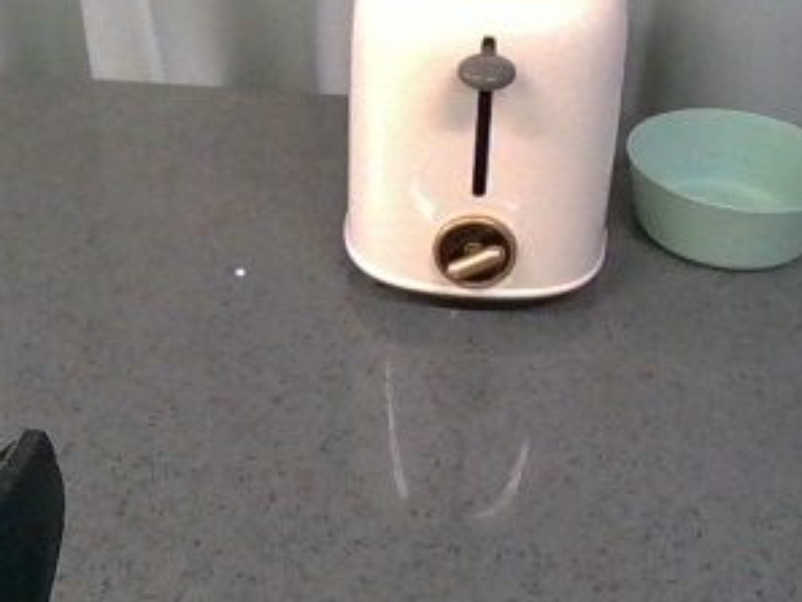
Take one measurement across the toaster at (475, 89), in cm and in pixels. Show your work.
True size ≈ 12.2 cm
Edge pixels: (353, 85), (620, 95)
Size in the image = √((620 − 353)² + (95 − 85)²) = 267 px
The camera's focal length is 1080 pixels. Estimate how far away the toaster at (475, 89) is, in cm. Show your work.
Depth = focal length × true size / size in the image = 1080 × 12.2 / 267 = 49.3 cm
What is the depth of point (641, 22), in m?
0.73
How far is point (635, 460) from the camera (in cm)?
45.7
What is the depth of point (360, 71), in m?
0.50
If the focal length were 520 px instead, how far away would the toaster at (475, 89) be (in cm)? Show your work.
Depth = focal length × true size / size in the image = 520 × 12.2 / 267 = 23.8 cm
